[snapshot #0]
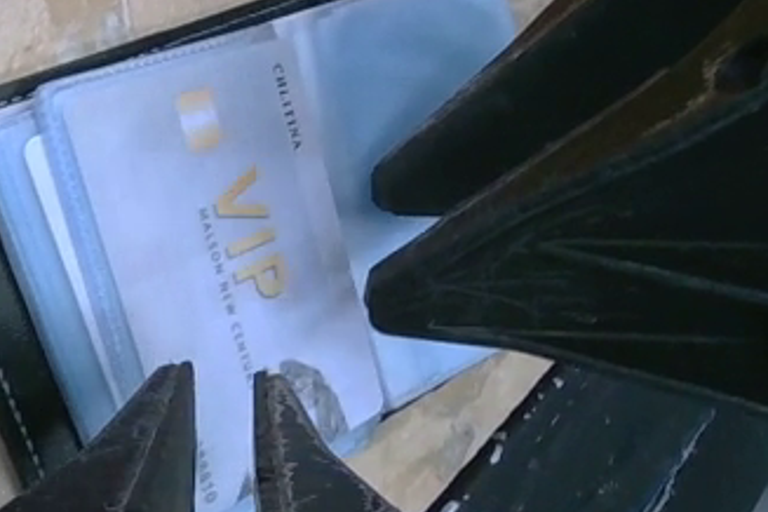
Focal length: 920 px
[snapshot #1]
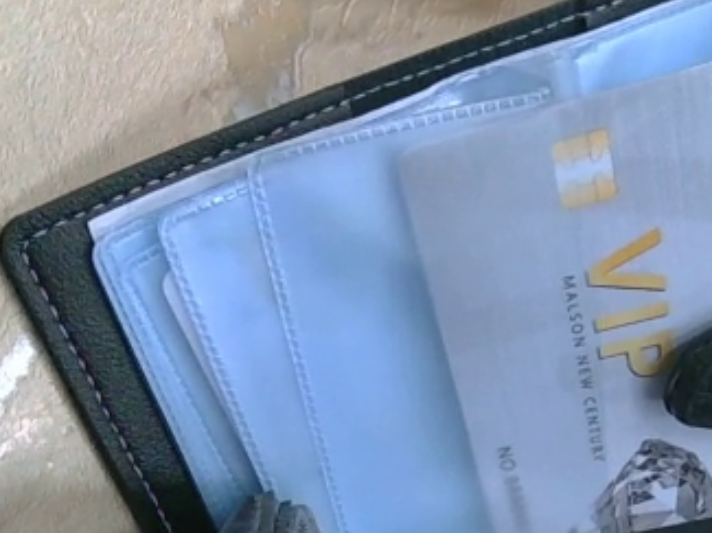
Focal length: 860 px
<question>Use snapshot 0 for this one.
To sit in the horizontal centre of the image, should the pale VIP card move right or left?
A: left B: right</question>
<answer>B</answer>
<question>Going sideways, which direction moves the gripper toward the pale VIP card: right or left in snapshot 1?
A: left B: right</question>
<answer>B</answer>
